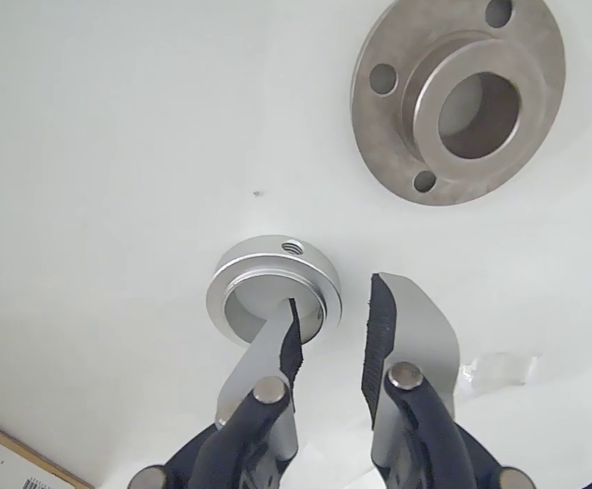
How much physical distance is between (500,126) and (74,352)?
19.0 cm

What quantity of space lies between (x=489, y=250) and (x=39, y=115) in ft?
0.481

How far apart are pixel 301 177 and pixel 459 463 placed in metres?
0.086

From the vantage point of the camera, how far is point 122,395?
178 mm

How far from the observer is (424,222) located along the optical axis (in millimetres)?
112

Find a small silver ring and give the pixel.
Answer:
(251,264)

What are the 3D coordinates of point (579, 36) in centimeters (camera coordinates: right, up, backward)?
(7.2, 5.5, -7.9)

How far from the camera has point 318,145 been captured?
102mm

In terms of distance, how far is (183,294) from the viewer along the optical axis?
0.452 feet

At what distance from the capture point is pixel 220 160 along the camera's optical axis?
0.353 feet

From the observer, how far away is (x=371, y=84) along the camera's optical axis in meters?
0.085

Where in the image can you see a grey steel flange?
[459, 94]

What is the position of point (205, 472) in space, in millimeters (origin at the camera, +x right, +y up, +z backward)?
(-18, -45, -63)

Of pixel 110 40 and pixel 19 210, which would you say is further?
pixel 19 210

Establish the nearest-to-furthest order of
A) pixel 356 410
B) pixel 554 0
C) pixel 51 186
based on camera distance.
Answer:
pixel 554 0, pixel 51 186, pixel 356 410

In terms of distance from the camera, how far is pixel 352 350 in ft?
0.486

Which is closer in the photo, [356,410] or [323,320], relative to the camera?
[323,320]

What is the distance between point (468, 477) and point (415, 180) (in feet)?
0.244

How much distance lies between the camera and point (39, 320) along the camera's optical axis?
0.499ft
